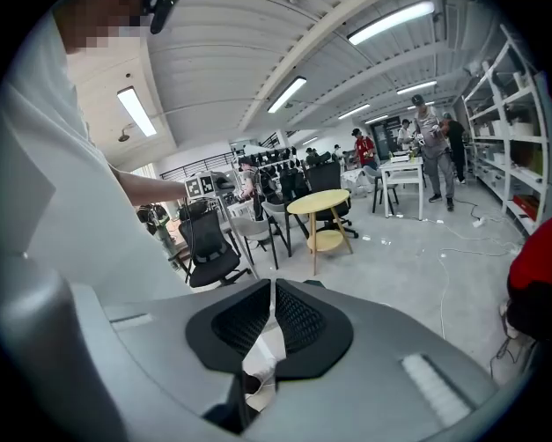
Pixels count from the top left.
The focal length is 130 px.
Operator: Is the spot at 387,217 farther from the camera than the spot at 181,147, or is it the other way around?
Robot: The spot at 181,147
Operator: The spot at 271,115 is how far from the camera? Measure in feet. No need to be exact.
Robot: 11ft
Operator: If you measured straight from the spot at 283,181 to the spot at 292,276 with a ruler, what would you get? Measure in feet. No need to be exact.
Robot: 6ft
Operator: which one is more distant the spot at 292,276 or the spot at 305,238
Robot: The spot at 305,238
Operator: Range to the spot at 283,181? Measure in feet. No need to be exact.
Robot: 9ft
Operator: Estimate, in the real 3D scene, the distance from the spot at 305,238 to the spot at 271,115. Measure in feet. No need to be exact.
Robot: 12ft
